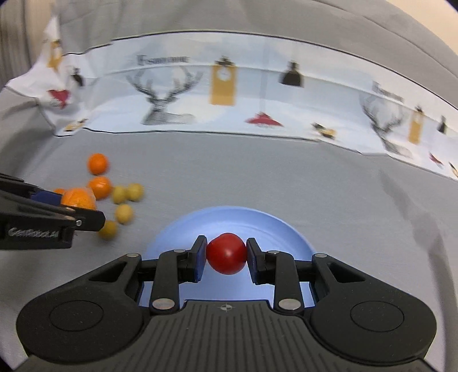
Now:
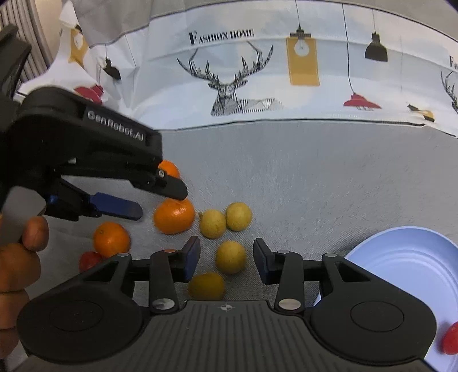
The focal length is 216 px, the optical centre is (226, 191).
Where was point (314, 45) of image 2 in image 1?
[234, 72]
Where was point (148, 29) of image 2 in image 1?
[110, 48]
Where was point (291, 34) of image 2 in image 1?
[216, 62]
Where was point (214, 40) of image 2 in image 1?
[157, 63]
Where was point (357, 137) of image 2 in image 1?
[242, 147]
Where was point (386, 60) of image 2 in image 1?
[301, 85]
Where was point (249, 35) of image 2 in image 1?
[184, 61]
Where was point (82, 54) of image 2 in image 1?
[57, 62]
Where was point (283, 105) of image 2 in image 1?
[197, 120]
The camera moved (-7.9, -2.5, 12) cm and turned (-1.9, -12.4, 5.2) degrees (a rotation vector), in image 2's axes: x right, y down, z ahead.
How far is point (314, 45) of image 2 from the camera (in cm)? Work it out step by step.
Match in image 1: (234, 72)
Lens distortion: too large to triangulate
Depth ≈ 32.2 cm
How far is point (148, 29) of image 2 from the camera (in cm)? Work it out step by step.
Match in image 1: (110, 48)
Lens distortion: too large to triangulate
Depth ≈ 33.2 cm
